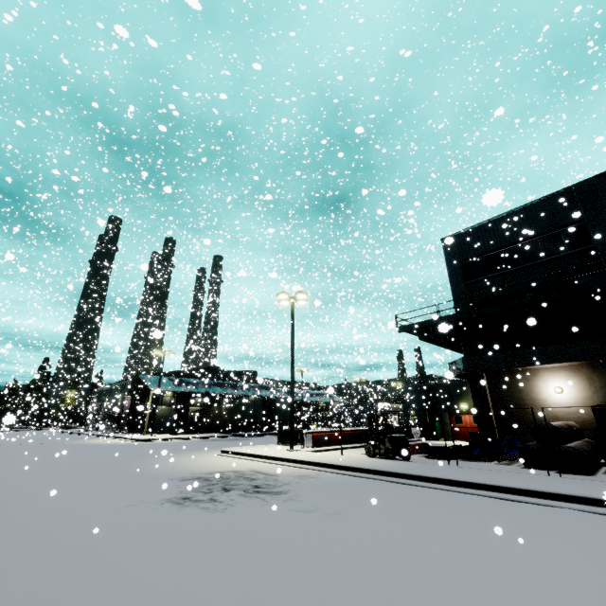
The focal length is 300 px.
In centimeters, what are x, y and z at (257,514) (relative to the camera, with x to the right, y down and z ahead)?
(-106, 488, 699)

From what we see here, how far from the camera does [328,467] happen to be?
12.9 metres

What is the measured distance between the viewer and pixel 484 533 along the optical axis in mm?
5742

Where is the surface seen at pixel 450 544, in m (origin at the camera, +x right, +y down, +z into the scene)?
(2.55, 4.19, 5.25)

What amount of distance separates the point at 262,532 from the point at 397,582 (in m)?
2.85

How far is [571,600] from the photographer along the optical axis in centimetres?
361

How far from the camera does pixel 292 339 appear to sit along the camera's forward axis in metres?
20.6

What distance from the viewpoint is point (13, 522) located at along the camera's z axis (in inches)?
259

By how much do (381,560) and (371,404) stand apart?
255 ft

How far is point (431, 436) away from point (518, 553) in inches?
999

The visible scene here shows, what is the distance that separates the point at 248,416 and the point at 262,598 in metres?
35.3

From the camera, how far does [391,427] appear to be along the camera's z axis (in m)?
15.6

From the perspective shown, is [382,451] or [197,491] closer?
[197,491]

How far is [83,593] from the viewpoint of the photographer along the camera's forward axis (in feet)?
12.6

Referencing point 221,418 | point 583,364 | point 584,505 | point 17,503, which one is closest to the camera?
point 584,505

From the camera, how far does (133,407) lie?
4231 centimetres

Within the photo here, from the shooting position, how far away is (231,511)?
7.21 m

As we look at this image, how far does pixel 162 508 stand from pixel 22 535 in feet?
8.60

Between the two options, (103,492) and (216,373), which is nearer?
(103,492)

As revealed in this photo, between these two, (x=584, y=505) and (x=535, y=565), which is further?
(x=584, y=505)

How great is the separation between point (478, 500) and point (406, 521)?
3.01 meters

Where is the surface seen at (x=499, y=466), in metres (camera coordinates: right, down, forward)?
(8.39, 6.98, 12.95)

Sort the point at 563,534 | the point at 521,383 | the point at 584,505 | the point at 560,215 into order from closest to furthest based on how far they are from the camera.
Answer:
the point at 563,534
the point at 584,505
the point at 521,383
the point at 560,215
